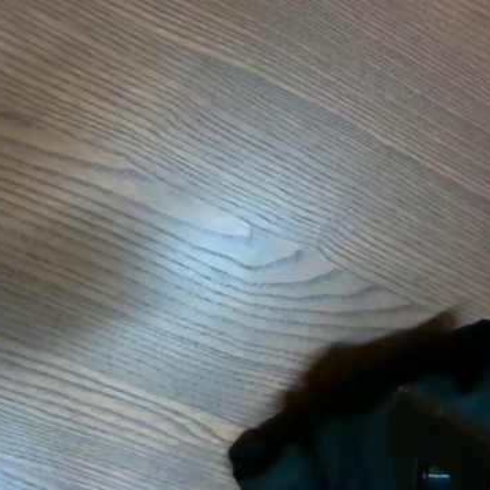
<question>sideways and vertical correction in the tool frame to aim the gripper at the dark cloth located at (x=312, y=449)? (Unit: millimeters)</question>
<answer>86mm right / 173mm down</answer>
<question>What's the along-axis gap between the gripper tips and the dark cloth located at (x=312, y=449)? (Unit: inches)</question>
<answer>5.0in</answer>
